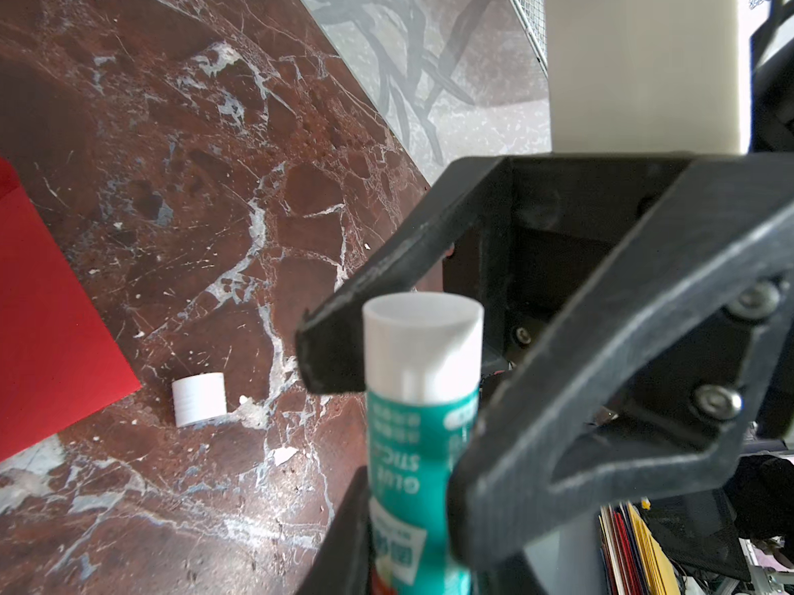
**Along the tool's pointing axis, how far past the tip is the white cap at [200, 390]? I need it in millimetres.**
77 mm

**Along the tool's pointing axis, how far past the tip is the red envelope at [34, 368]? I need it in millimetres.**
60 mm

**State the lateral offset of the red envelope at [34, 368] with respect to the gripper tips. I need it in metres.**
0.175 m to the left

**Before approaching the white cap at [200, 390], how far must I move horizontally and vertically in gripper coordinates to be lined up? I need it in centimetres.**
11.9 cm to the left; 3.9 cm down

